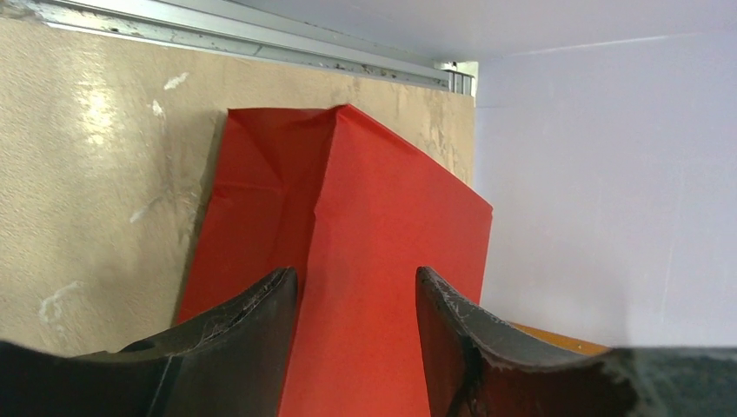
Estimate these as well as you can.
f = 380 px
- Compute the distance from the fingertips to the red bag near x=336, y=204. Use cm. Just the number.
= 3.0
